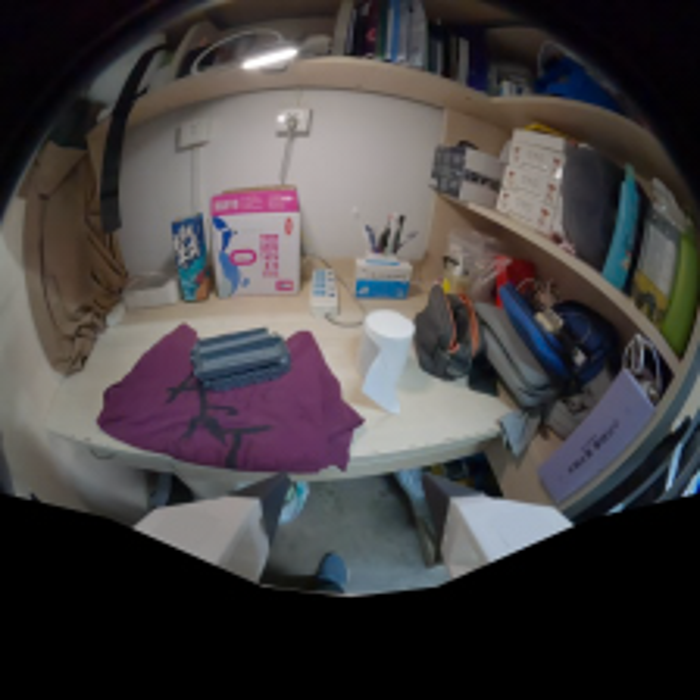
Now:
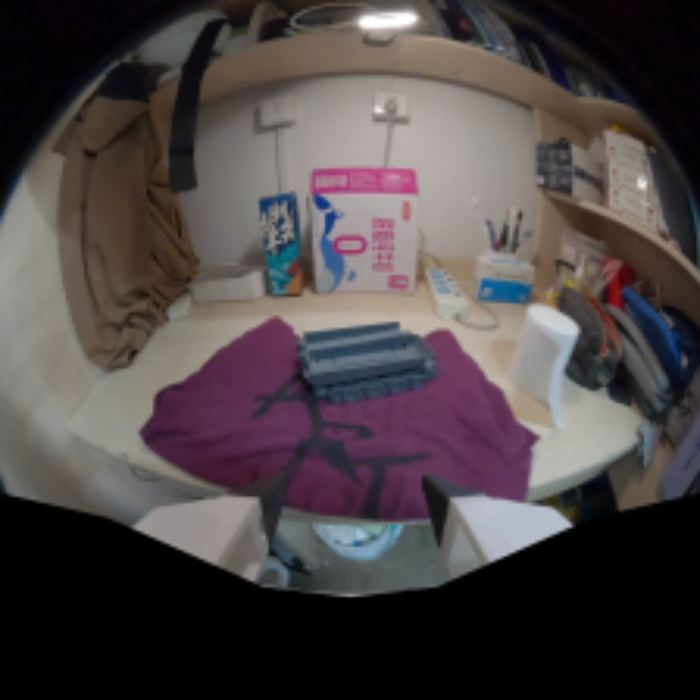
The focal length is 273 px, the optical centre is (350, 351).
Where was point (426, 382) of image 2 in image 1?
[281, 375]
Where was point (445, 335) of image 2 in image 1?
[305, 335]
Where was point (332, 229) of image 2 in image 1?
[229, 245]
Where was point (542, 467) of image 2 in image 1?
[365, 443]
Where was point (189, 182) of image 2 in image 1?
[114, 223]
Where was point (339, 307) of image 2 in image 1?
[234, 310]
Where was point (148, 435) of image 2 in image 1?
[102, 422]
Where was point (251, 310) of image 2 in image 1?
[169, 315]
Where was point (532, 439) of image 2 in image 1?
[359, 420]
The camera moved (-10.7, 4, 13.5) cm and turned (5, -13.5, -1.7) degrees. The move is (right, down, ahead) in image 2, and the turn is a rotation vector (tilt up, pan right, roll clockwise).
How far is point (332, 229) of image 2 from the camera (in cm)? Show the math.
Same point in image 1: (229, 245)
Lens distortion: too large to triangulate
Estimated depth ≈ 52.1 cm
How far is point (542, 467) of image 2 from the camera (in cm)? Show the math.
Same point in image 1: (365, 443)
Lens distortion: too large to triangulate
Estimated depth ≈ 22.7 cm
